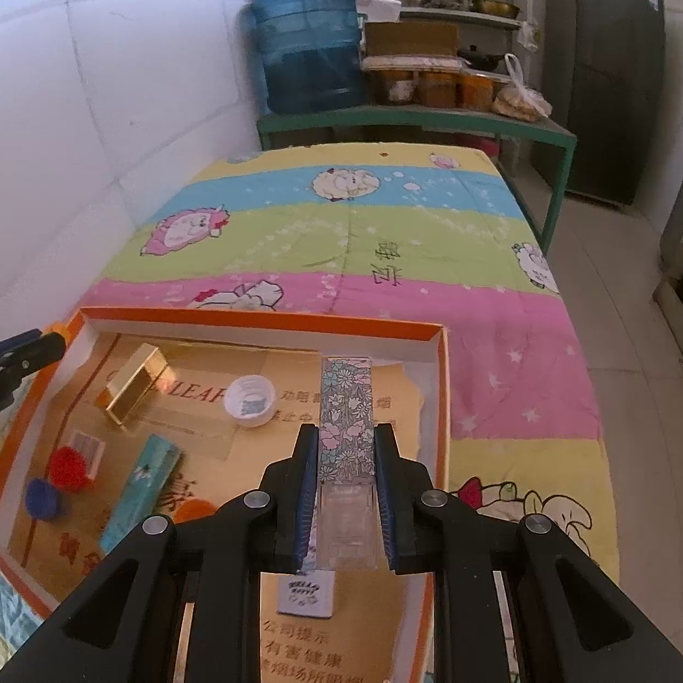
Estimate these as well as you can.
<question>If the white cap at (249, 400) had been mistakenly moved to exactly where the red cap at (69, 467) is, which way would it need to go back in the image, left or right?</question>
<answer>Right.</answer>
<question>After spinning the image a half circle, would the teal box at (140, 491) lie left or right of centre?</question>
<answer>Right.</answer>
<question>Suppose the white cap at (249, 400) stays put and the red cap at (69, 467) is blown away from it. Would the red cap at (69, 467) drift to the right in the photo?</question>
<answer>No.</answer>
